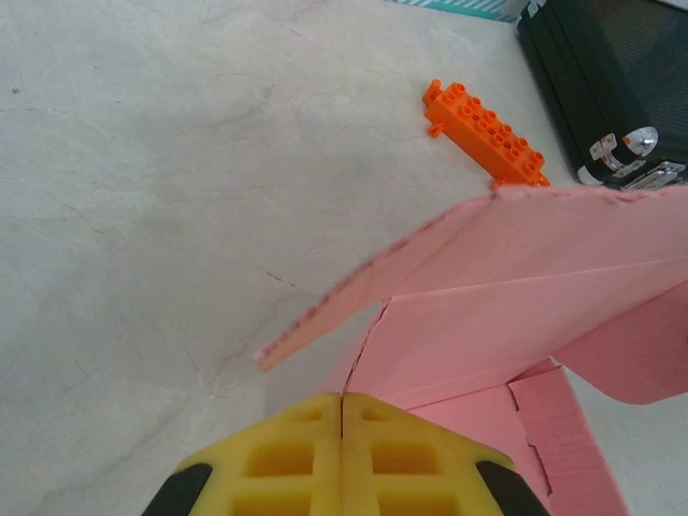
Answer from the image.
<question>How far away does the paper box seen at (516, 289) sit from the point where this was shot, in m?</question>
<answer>0.115</answer>
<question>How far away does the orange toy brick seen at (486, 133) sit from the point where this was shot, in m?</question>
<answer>0.319</answer>
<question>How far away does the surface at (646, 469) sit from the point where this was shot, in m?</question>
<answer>0.263</answer>
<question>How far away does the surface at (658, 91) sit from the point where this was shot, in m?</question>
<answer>0.335</answer>
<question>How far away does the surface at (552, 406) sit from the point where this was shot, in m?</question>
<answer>0.225</answer>
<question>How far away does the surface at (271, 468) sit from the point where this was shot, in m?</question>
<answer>0.072</answer>
